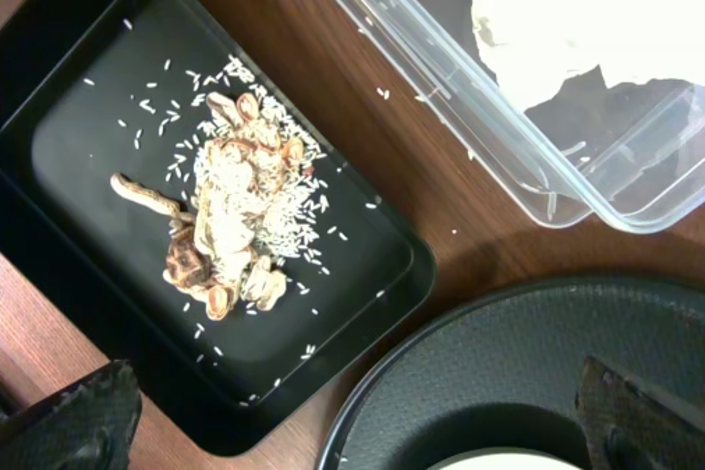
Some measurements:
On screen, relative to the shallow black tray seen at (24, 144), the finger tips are lower.
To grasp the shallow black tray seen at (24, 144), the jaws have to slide left.
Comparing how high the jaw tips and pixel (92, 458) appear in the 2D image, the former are higher.
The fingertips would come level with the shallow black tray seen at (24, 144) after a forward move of 0.214 meters.
